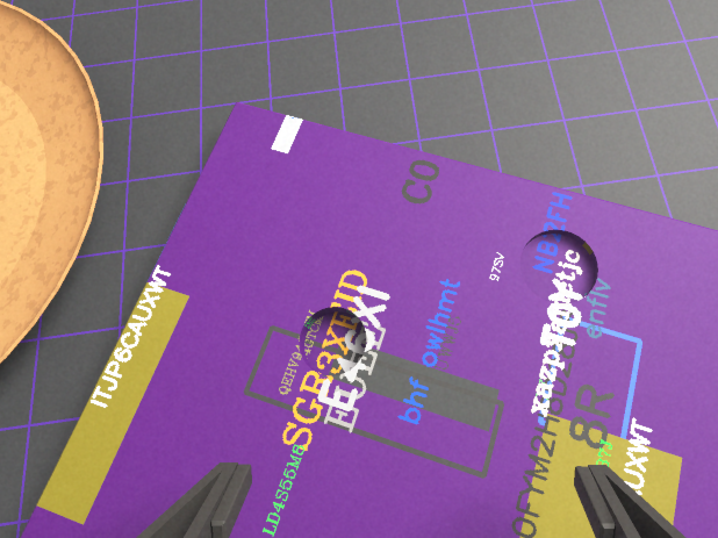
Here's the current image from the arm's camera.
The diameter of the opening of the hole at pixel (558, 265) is 2cm.
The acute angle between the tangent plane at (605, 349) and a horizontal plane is 0 deg.
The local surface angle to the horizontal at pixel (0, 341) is 23 deg.
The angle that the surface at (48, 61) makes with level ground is 22 deg.
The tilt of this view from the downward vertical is 17 deg.
